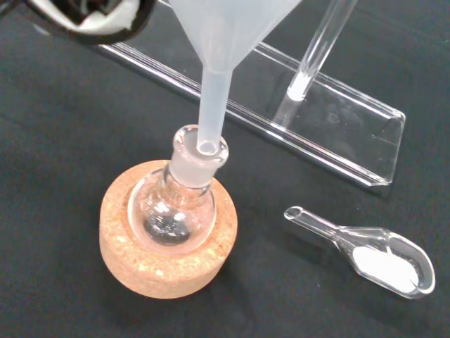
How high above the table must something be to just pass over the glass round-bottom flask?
9.2cm.
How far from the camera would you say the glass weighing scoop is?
28.5cm.
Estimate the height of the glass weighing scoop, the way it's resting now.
2.9cm.
